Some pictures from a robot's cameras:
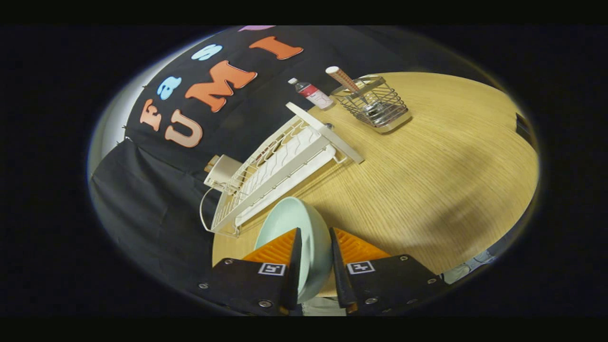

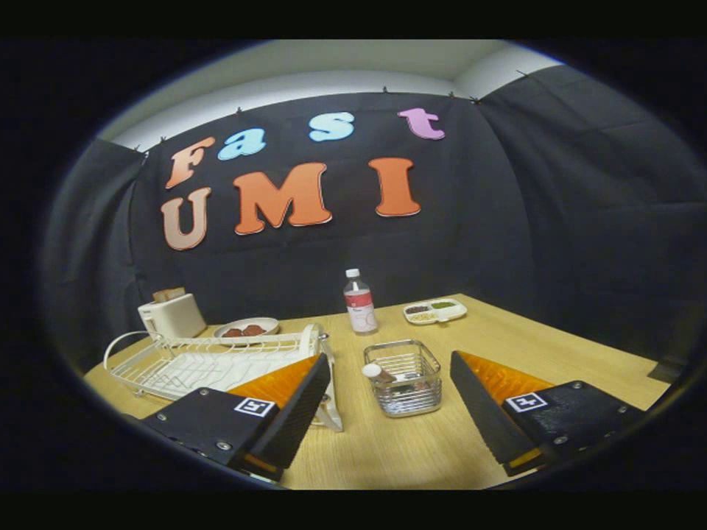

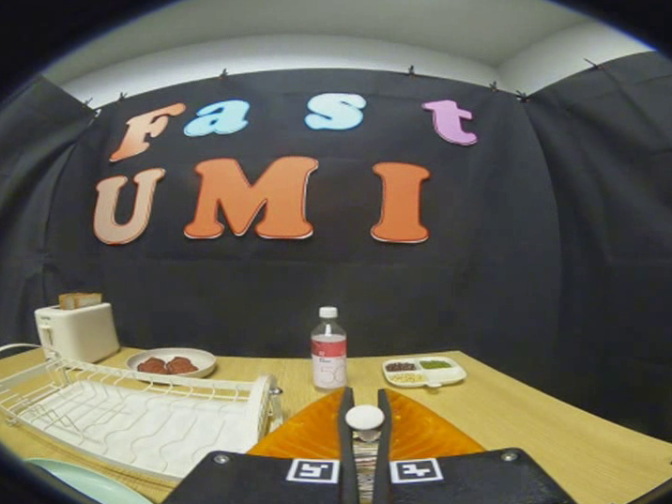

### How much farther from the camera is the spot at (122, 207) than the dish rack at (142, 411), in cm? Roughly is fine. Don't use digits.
Forty-seven centimetres.

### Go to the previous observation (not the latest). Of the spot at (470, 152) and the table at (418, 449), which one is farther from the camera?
The spot at (470, 152).

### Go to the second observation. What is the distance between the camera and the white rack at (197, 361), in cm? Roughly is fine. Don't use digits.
Forty-two centimetres.

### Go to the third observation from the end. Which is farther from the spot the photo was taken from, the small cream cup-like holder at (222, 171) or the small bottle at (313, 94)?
The small cream cup-like holder.

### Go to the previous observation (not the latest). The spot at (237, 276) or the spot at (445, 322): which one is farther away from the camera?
The spot at (237, 276).

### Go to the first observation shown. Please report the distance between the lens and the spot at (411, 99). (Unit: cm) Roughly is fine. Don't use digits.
Twenty-two centimetres.

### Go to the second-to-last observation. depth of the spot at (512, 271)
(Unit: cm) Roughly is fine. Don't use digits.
Seventy-nine centimetres.

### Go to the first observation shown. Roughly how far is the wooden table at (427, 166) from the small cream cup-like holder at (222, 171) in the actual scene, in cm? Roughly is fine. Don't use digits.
Seventy-one centimetres.

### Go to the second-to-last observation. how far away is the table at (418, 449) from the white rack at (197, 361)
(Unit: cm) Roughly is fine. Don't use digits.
Forty-nine centimetres.

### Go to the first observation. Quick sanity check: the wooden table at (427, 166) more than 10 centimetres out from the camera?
Yes.

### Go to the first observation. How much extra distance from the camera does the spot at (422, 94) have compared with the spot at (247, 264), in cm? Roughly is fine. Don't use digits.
Thirteen centimetres.

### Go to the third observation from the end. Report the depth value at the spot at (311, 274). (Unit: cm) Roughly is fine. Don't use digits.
Nine centimetres.

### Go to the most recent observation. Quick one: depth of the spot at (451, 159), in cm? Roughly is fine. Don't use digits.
Eighty-five centimetres.

